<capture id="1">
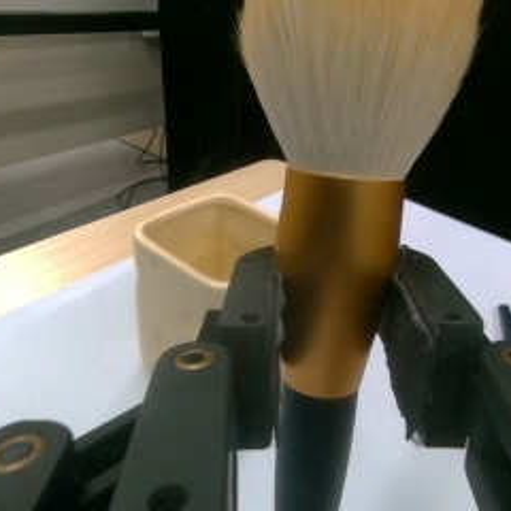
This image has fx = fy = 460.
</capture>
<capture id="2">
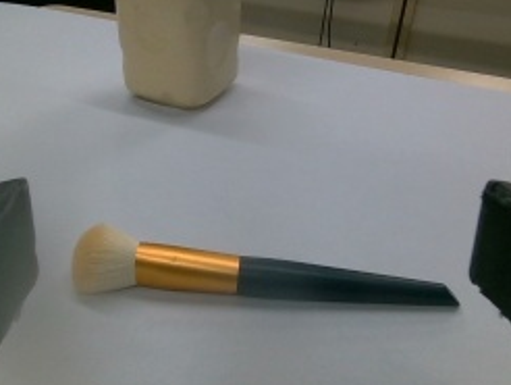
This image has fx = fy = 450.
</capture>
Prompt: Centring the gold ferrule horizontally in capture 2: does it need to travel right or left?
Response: Right.

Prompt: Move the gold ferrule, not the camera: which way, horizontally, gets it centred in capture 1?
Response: Left.

